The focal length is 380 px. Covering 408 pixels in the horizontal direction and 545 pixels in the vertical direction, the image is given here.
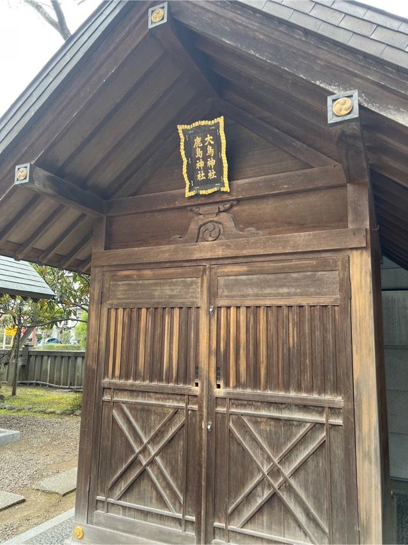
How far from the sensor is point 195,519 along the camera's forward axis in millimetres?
3352

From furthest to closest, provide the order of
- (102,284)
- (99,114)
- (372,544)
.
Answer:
(102,284) > (99,114) > (372,544)

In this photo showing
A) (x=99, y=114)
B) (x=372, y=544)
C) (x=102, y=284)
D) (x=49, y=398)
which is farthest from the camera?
(x=49, y=398)

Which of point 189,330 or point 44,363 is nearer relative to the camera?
point 189,330

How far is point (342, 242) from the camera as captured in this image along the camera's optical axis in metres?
3.16

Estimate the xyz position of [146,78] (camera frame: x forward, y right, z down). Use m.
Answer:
(3.41, -0.52, -1.75)

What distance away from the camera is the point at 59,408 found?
1079 cm

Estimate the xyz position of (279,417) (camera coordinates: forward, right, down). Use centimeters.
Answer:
(320, 64, 123)

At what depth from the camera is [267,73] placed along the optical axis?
2.90 meters

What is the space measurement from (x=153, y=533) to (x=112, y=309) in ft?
7.11

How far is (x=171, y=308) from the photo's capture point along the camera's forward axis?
380cm

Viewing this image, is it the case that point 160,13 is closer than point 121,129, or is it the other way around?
point 160,13

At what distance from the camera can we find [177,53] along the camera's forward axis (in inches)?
127

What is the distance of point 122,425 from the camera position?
3814 mm

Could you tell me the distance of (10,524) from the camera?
4.55 m

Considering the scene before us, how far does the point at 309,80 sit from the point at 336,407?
2.44m

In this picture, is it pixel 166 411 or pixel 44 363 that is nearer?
pixel 166 411

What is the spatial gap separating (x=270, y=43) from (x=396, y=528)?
501 centimetres

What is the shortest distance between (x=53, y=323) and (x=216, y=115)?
1034cm

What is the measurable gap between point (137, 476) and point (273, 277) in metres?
2.34

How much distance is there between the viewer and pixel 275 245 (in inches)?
134

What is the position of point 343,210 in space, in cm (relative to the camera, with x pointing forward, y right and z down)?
(327, 121, -54)

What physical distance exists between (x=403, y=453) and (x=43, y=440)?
6.95m
